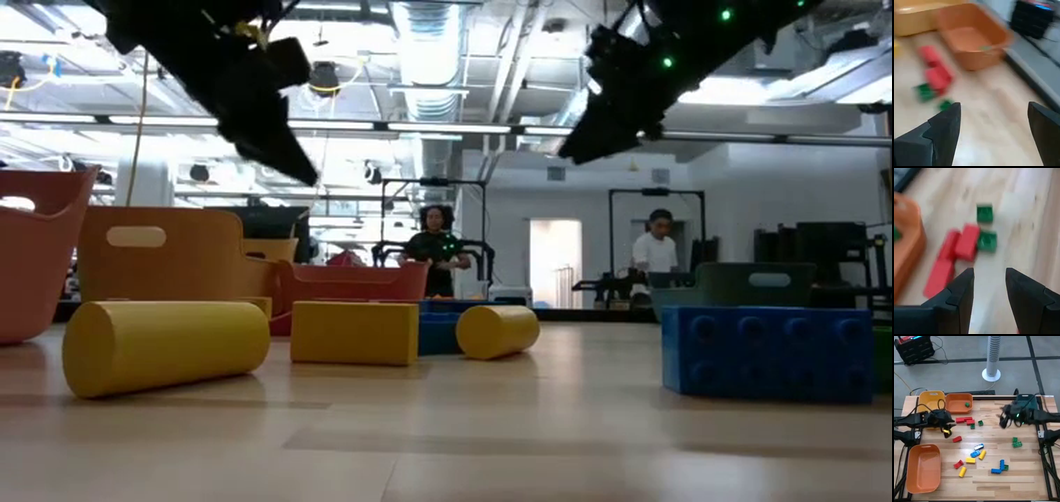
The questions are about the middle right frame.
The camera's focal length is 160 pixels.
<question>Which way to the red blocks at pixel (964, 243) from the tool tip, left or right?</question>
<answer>The lateral correction needed for the red blocks at pixel (964, 243) is to the left.</answer>
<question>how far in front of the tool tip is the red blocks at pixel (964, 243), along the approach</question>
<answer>Only counting the approach direction, the red blocks at pixel (964, 243) is forward of the fingertip plane by 15.4 centimetres.</answer>
